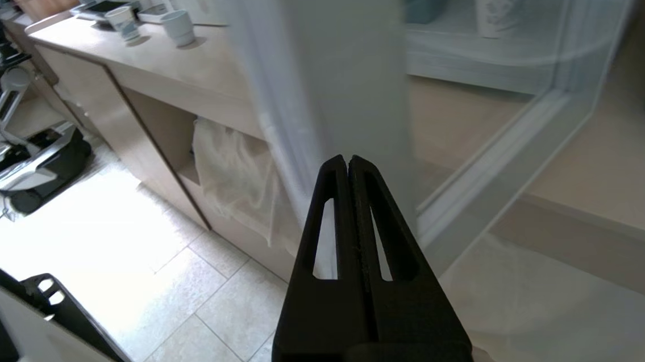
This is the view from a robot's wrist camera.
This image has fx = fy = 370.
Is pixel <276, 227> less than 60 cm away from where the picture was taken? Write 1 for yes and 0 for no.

0

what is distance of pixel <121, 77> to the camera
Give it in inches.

44.2 in or so.

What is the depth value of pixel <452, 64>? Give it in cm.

About 54.9 cm from the camera.

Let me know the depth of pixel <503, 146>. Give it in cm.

About 34.9 cm from the camera.

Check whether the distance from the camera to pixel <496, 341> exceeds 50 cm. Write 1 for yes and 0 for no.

1

